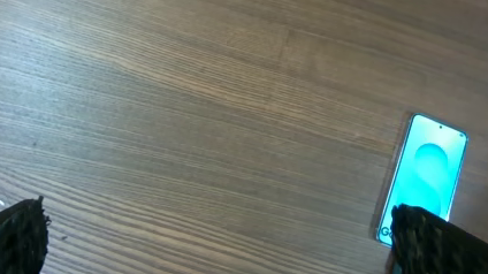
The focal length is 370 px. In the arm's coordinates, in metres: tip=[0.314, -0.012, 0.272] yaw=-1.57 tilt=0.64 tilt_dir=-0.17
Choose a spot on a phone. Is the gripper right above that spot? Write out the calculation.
Phone: at (435, 143)
Where the gripper would land: (189, 172)
Gap right in the image ~ 0.271 m
Gap up in the image ~ 0.032 m
Image right, in the arm's axes = (cos(yaw), sin(yaw)) = (cos(-1.57), sin(-1.57)) = (0.001, -1.000)
Image up, in the arm's axes = (-sin(yaw), cos(yaw)) = (1.000, 0.001)
Move = gap right * image right + gap up * image up = 0.271 * (0.001, -1.000) + 0.032 * (1.000, 0.001) = (0.032, -0.271) m
New position = tip + move = (0.314, -0.012) + (0.032, -0.271) = (0.346, -0.283) m
Distance to move = sqrt(0.032**2 + (-0.271)**2) = 0.273 m
Lined up (within 0.02 m)? 0.273 >= 0.02, so no
